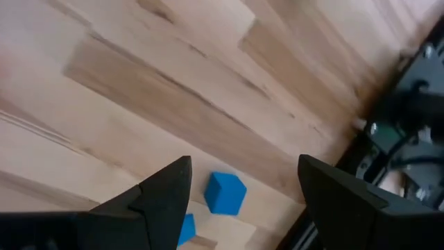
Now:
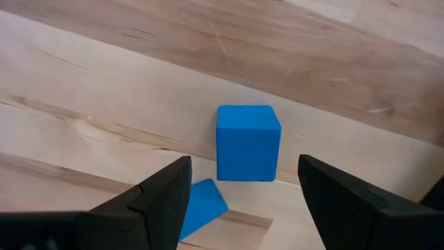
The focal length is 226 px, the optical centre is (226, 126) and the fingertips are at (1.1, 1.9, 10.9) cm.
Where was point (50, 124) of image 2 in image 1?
[103, 168]
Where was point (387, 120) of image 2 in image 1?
[282, 188]
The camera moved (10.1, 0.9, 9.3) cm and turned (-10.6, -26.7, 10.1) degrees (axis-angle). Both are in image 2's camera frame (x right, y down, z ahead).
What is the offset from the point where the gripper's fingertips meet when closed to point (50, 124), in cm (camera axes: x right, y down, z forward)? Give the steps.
Same point in image 1: (103, 168)
Lens distortion: small
Without the rotation = (103, 168) rotated by (10.6, 26.7, -10.1) degrees = (224, 132)
Disparity in x = 224 − 50 = 174 px
Pixels from centre = 224 − 226 = -2 px
Depth = (focal length × move right − pixels from centre × move ahead) ÷ disparity = (226 × 10.1 − (-2) × 9.3) ÷ 174 = (2282.6 − (-18.6)) ÷ 174 = 2301.2 ÷ 174 = 13.2 cm
Right of the camera ≈ -10.5 cm
Down from the camera ≈ -0.1 cm
From the fingertips = (right, down, depth) − fingertips = (-10.5, -0.1, 13.2) − (1.1, 1.9, 10.9) = (-11.6, -2.0, 2.3) cm
If I closed now, would that point be between the fingertips? no
